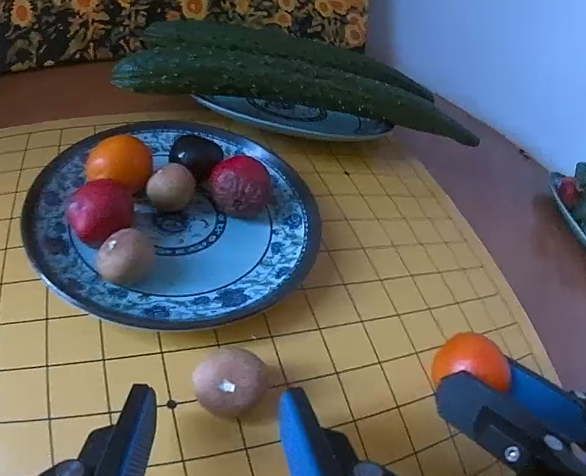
Let me know the depth of point (145, 74). [mm]

Around 225mm.

Let me know the depth of point (115, 0). [mm]

Around 309mm.

Let me know the depth of point (231, 402). [mm]

Around 118mm.

Let me know the depth of point (104, 311). [mm]

Around 134mm.

Let me know the depth of point (274, 110). [mm]

Around 301mm.

Let me know the depth of point (287, 335). [mm]

Around 169mm.

Point (398, 352) — depth (mm)?

Around 180mm.

